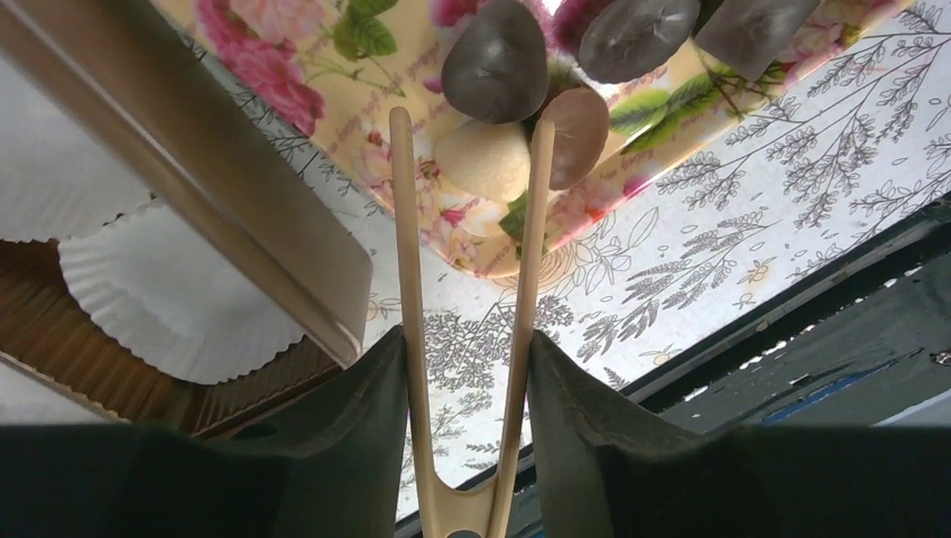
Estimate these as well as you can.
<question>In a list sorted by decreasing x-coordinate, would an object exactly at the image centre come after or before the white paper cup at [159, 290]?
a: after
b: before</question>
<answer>b</answer>
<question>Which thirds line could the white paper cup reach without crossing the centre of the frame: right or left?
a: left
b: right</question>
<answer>a</answer>
